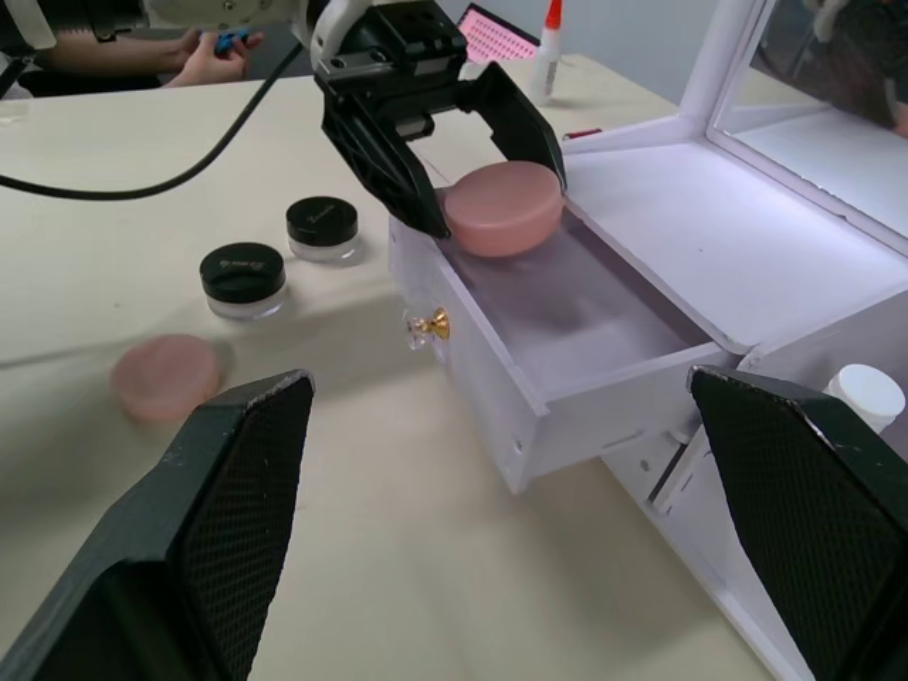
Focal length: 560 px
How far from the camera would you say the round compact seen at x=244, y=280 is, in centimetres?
Estimated at 35.4 centimetres.
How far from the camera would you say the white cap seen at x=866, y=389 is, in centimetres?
Estimated at 19.3 centimetres.
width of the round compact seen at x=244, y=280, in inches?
1.9 inches wide.
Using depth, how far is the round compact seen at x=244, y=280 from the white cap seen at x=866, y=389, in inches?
12.7 inches or so.
